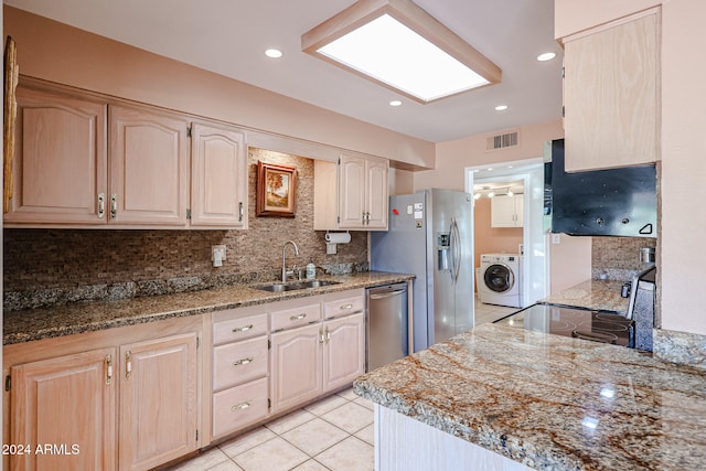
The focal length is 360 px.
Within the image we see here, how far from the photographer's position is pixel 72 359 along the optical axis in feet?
5.55

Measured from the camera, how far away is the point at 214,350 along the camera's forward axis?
2.19 metres

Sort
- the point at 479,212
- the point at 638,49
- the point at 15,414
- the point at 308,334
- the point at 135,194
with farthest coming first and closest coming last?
the point at 479,212, the point at 308,334, the point at 135,194, the point at 15,414, the point at 638,49

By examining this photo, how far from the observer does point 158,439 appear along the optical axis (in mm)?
1956

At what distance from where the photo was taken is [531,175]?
5641mm

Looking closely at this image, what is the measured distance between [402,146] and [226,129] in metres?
2.04

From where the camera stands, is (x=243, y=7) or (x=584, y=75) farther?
(x=243, y=7)

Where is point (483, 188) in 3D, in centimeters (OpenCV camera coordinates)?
(244, -89, 668)

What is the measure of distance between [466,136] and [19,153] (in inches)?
150

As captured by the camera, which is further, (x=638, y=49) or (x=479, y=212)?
(x=479, y=212)

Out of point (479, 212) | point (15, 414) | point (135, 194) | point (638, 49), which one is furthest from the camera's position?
point (479, 212)

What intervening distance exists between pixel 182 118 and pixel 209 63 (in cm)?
40

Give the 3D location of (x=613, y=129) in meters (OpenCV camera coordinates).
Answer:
(0.90, -0.36, 1.23)

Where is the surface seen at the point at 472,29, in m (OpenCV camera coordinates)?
(0.65, -1.13, 1.95)

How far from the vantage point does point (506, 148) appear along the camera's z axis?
3.83 meters

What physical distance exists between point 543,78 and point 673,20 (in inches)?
61.7

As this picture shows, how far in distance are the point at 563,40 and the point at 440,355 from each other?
1.24m

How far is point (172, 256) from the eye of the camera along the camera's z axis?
256 centimetres

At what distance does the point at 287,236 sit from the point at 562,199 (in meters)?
2.41

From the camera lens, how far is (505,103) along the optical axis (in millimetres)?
3039

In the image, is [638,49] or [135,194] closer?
[638,49]

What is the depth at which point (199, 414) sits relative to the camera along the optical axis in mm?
2119

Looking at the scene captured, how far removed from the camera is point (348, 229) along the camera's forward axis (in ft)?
11.7
